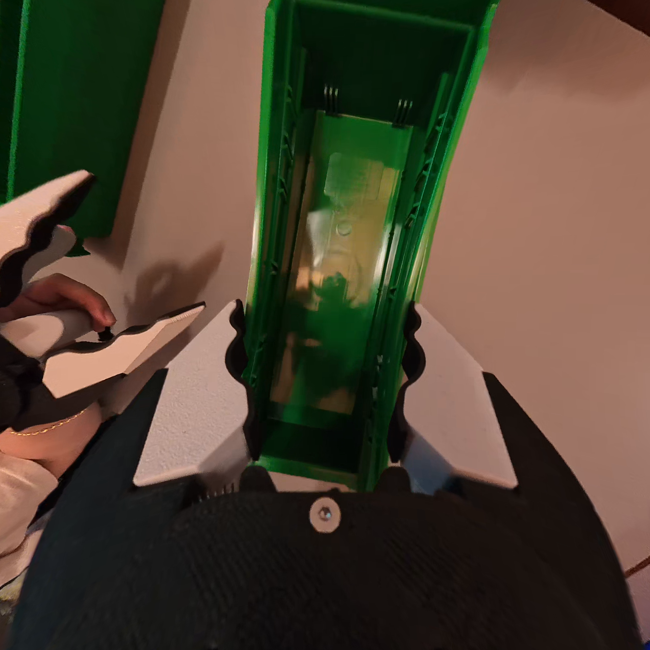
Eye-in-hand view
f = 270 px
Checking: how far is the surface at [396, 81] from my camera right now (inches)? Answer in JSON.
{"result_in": 6.6}
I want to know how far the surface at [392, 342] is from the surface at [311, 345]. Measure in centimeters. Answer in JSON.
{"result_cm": 8.2}
